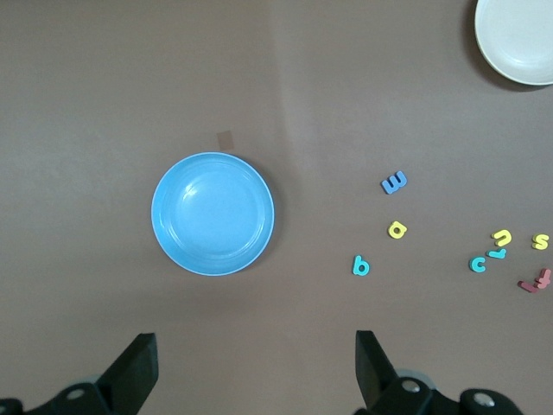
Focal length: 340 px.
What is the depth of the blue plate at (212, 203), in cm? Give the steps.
Actual size ≈ 19.9 cm
Opposite edges: (212, 152), (212, 275)
Apparent size = 275 - 152 = 123 px
Depth = focal length · actual size / apparent size = 340 · 19.9 / 123 = 55.0 cm
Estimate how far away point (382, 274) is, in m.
0.553
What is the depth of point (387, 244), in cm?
54.8
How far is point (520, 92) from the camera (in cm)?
51.9
